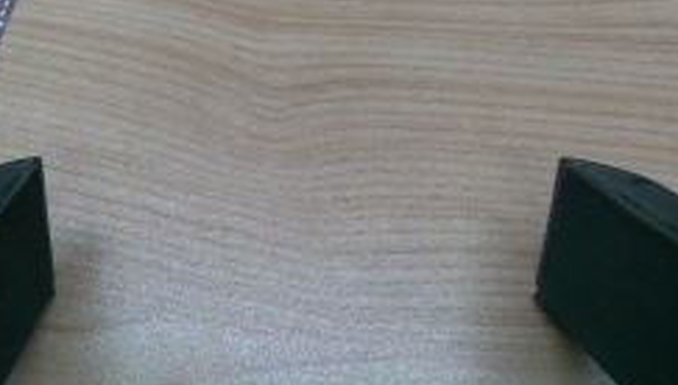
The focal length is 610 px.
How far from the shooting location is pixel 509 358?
10.5cm

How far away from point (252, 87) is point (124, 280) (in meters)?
0.045

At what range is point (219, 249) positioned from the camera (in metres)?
0.105

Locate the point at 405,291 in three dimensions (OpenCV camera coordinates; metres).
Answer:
(0.011, 0.017, 0.107)

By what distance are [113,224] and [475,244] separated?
0.064 metres

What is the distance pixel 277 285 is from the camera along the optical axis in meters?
0.104

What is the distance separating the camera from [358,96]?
12.2 centimetres

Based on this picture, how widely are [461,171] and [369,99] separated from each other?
22mm

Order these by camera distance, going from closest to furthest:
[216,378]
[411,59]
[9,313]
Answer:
1. [9,313]
2. [216,378]
3. [411,59]

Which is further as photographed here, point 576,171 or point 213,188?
point 213,188

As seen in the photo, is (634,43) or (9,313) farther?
(634,43)

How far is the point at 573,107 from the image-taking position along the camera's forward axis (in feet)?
0.420

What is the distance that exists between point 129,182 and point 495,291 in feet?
0.219

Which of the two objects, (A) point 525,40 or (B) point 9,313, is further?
(A) point 525,40

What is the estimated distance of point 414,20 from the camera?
13.2 centimetres

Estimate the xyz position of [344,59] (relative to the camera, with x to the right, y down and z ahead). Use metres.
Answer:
(0.001, -0.027, 0.125)

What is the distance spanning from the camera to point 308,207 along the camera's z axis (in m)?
0.110

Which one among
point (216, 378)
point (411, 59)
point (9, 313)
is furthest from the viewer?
point (411, 59)

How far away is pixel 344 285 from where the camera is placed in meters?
0.106

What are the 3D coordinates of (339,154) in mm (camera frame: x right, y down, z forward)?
(0, -7, 116)

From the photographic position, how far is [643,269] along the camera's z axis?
0.075 metres
